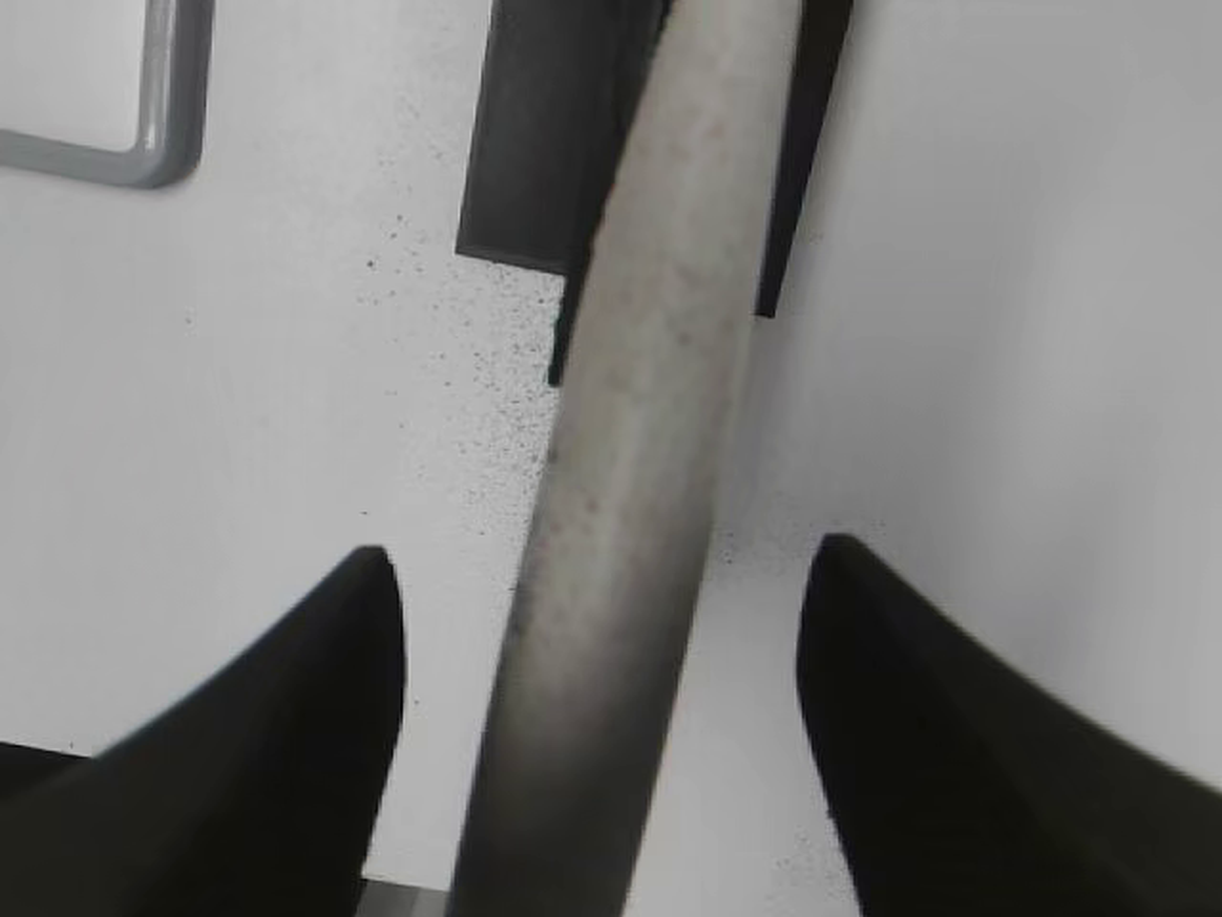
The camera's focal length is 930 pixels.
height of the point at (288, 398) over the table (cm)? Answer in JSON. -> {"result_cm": 0.0}
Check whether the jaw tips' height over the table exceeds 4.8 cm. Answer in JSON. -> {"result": true}
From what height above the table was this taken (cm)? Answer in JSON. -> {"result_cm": 22.9}
